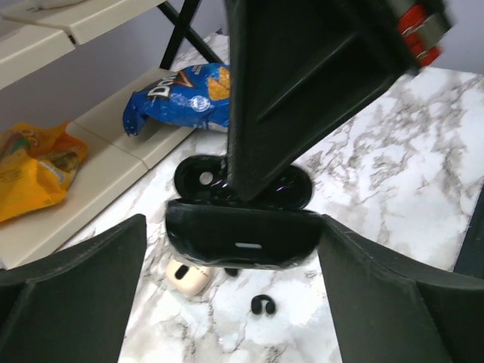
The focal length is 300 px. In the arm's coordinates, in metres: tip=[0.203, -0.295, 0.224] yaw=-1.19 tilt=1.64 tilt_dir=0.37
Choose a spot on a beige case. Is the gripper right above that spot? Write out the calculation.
Beige case: at (197, 276)
Going straight down, the gripper lands at: (231, 222)
Gap right in the image ~ -0.078 m
Gap up in the image ~ 0.067 m (measured in the arm's xy plane; from this camera angle, the point appears below the landing spot)
Image right, in the arm's axes = (cos(yaw), sin(yaw)) = (cos(-1.19), sin(-1.19)) = (0.372, -0.928)
Image up, in the arm's axes = (-sin(yaw), cos(yaw)) = (0.928, 0.372)
Move = gap right * image right + gap up * image up = -0.078 * (0.372, -0.928) + 0.067 * (0.928, 0.372) = (0.033, 0.097) m
New position = tip + move = (0.203, -0.295) + (0.033, 0.097) = (0.236, -0.198) m
Length of the move = sqrt(0.033**2 + 0.097**2) = 0.102 m
Lined up (within 0.02 m)? 0.102 >= 0.02, so no
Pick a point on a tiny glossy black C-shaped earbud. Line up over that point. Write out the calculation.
Tiny glossy black C-shaped earbud: at (255, 304)
Going straight down, the gripper lands at: (231, 222)
Gap right in the image ~ -0.014 m (measured in the arm's xy plane; from this camera angle, the point appears right of the landing spot)
Gap up in the image ~ 0.037 m (measured in the arm's xy plane; from this camera angle, the point appears below the landing spot)
Image right, in the arm's axes = (cos(yaw), sin(yaw)) = (cos(-1.19), sin(-1.19)) = (0.372, -0.928)
Image up, in the arm's axes = (-sin(yaw), cos(yaw)) = (0.928, 0.372)
Move = gap right * image right + gap up * image up = -0.014 * (0.372, -0.928) + 0.037 * (0.928, 0.372) = (0.029, 0.027) m
New position = tip + move = (0.203, -0.295) + (0.029, 0.027) = (0.232, -0.268) m
Length of the move = sqrt(0.029**2 + 0.027**2) = 0.040 m
Lined up before the move (within 0.02 m)? 0.040 >= 0.02, so no
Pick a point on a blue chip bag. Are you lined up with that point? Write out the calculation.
Blue chip bag: at (192, 97)
Going straight down, the gripper lands at: (231, 222)
Gap right in the image ~ -0.094 m
Gap up in the image ~ 0.327 m
Image right, in the arm's axes = (cos(yaw), sin(yaw)) = (cos(-1.19), sin(-1.19)) = (0.372, -0.928)
Image up, in the arm's axes = (-sin(yaw), cos(yaw)) = (0.928, 0.372)
Move = gap right * image right + gap up * image up = -0.094 * (0.372, -0.928) + 0.327 * (0.928, 0.372) = (0.268, 0.209) m
New position = tip + move = (0.203, -0.295) + (0.268, 0.209) = (0.471, -0.086) m
Length of the move = sqrt(0.268**2 + 0.209**2) = 0.340 m
Lined up (within 0.02 m)? 0.340 >= 0.02, so no
